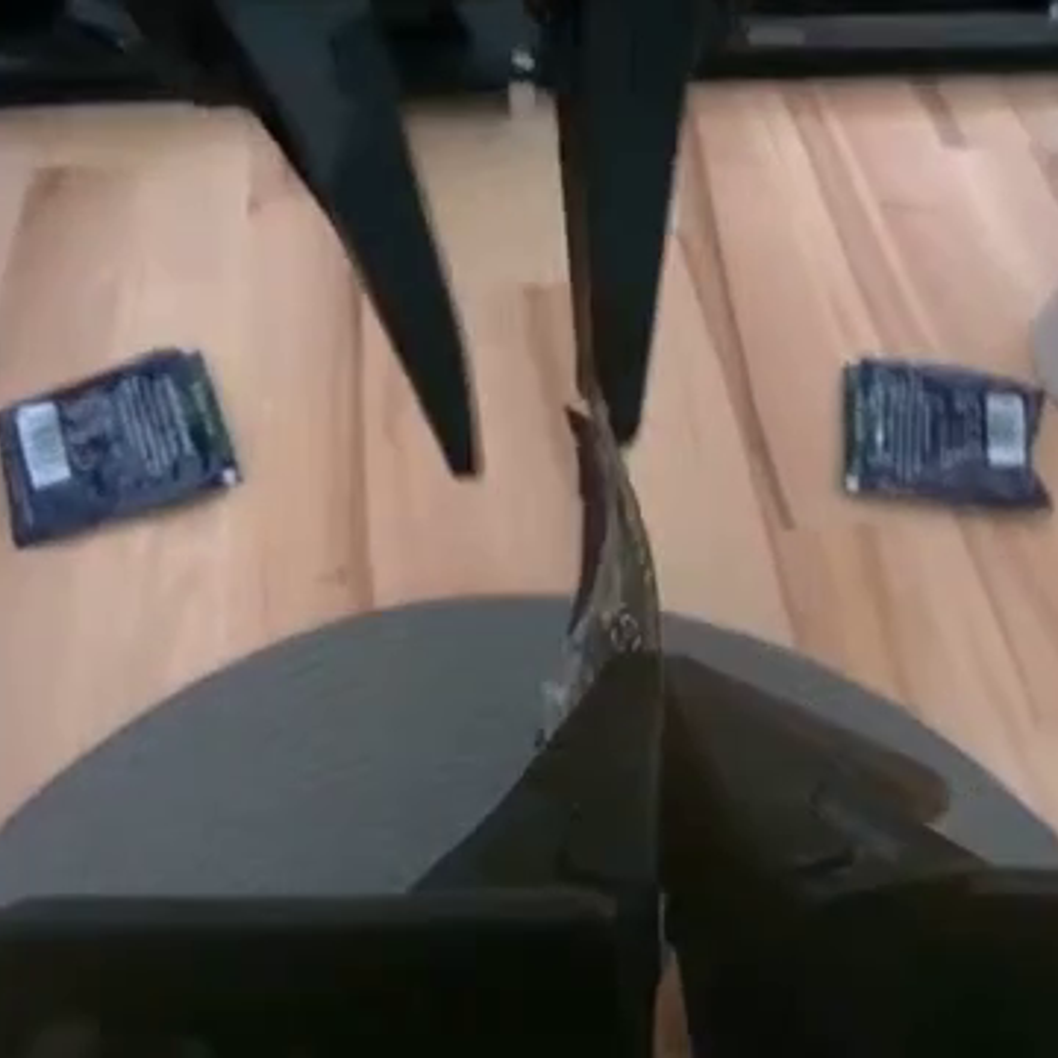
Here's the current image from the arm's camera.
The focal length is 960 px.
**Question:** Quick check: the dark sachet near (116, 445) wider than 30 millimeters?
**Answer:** yep

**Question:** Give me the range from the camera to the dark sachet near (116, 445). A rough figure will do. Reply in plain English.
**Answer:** 324 millimeters from the camera.

